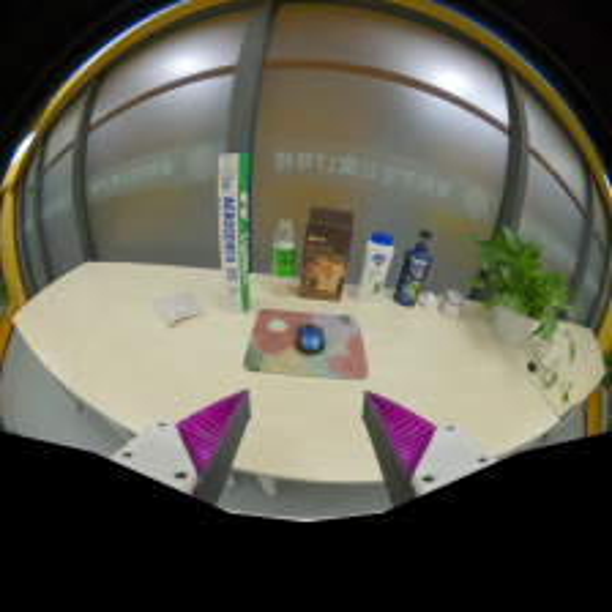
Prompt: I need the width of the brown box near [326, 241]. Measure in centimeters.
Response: 10.4

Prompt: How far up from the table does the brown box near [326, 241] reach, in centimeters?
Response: 24.2

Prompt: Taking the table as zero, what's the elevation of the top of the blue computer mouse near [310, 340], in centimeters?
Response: 3.8

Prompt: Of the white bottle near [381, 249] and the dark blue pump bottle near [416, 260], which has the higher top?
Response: dark blue pump bottle

